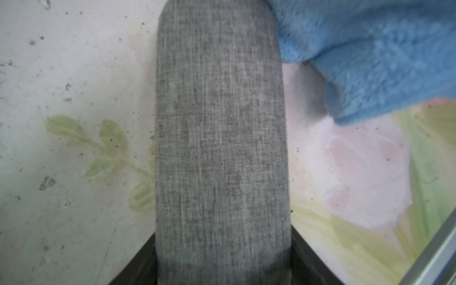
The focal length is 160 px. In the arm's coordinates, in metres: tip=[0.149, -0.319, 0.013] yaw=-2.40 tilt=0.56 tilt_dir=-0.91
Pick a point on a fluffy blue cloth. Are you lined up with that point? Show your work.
Fluffy blue cloth: at (380, 46)
Going straight down, the gripper lands at: (225, 229)
Gap right in the picture ≈ 0.060 m
Gap up in the picture ≈ 0.080 m
Picture right, in the arm's axes = (cos(yaw), sin(yaw)) = (cos(-2.40), sin(-2.40)) = (-0.737, -0.675)
Picture up, in the arm's axes = (-sin(yaw), cos(yaw)) = (0.675, -0.737)
Move = gap right · picture right + gap up · picture up = 0.060 · (-0.737, -0.675) + 0.080 · (0.675, -0.737) = (0.010, -0.099) m
Target = tip + move = (0.149, -0.319) + (0.010, -0.099) = (0.159, -0.418) m
Distance to move = √(0.010² + (-0.099)²) = 0.100 m
Lined up (within 0.02 m)? 0.100 ≥ 0.02, so no
